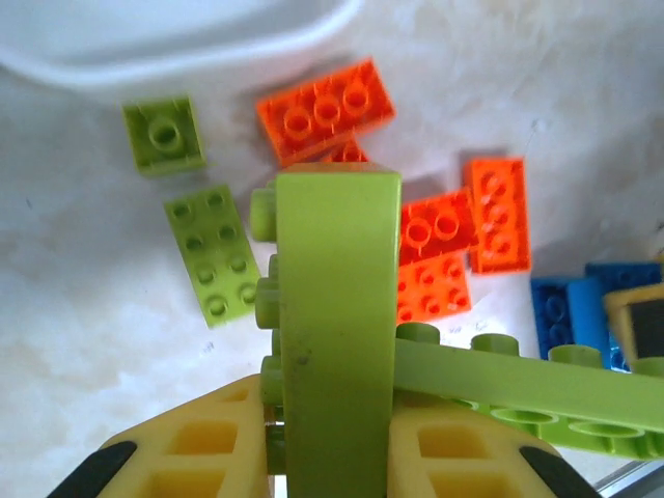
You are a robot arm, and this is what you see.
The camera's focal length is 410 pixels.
If the robot pushed the lime green lego seen at column 205, row 223 sideways toward the lime green brick seen at column 573, row 404, would it push to the left or right, as seen by the camera?
right
If you had to point to where the lime green lego seen at column 205, row 223 is, would you point left or right of centre?
left
If you swept your eyes up from the bottom edge of the picture, which of the lime green lego seen at column 205, row 223 or the lime green brick seen at column 573, row 404 would you come to first?
the lime green brick
